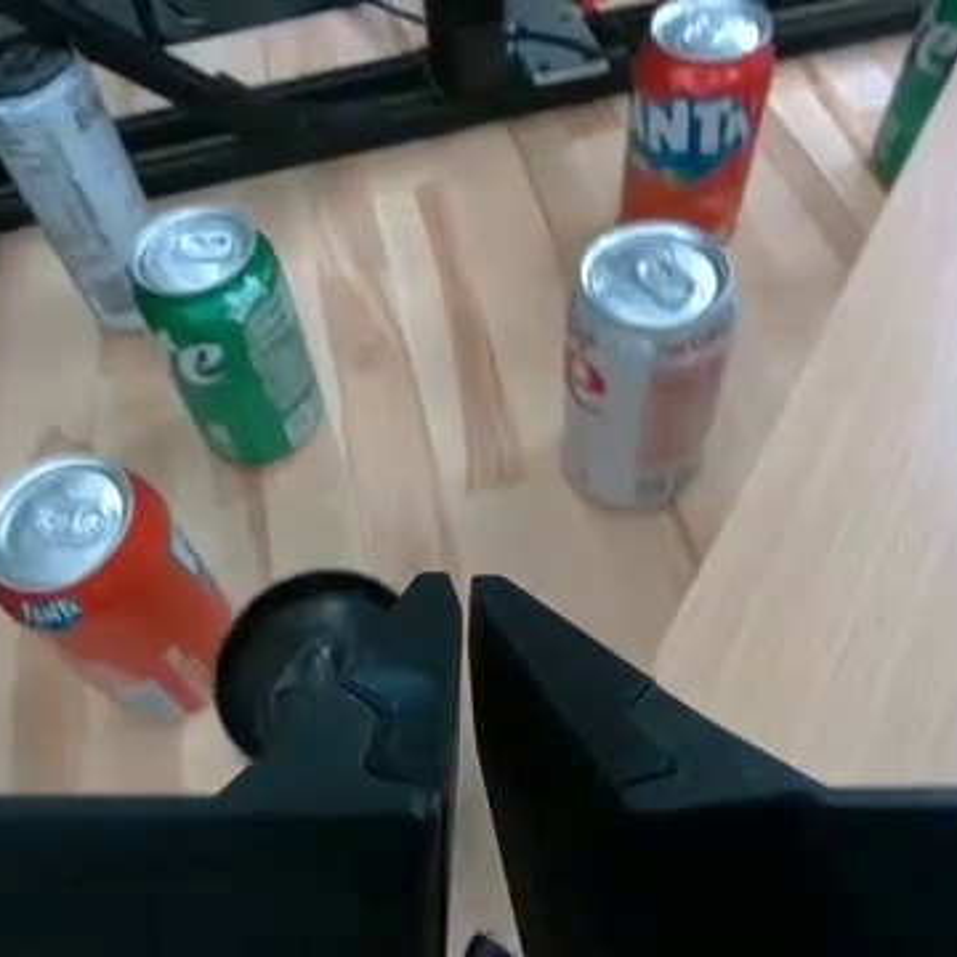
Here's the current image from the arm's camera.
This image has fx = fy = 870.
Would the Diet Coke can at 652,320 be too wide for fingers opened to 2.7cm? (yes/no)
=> Yes
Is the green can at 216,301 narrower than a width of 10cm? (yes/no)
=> Yes
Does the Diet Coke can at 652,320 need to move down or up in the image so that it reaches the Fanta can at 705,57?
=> Up
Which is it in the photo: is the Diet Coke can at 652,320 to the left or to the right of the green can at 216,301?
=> Right
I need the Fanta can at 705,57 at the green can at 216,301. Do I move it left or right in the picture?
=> Left
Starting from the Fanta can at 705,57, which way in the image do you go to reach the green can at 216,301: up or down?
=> Down
